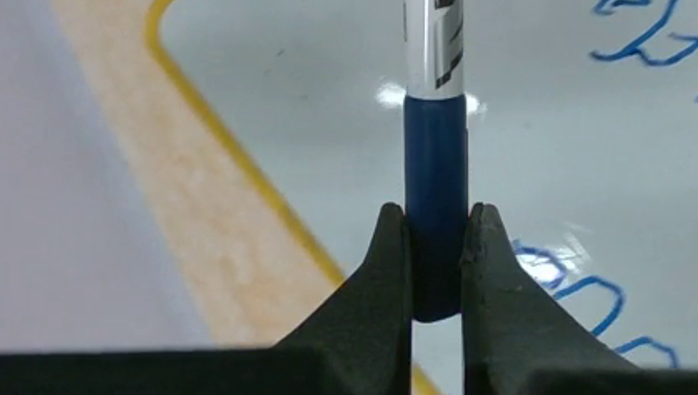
Relative to the camera, pixel (618, 42) sits at a depth of 261 mm.
The distance between the lens and pixel (480, 90) is 266 mm.
In the real scene, pixel (267, 172) and pixel (357, 127) are separated by 37 mm, point to point.
The camera's distance to pixel (675, 237) is greater than its distance to pixel (372, 335) by 168 mm.
The picture puts pixel (267, 172) at a depth of 271 mm.
Pixel (247, 102) and pixel (372, 335) sit about 202 mm from each other.
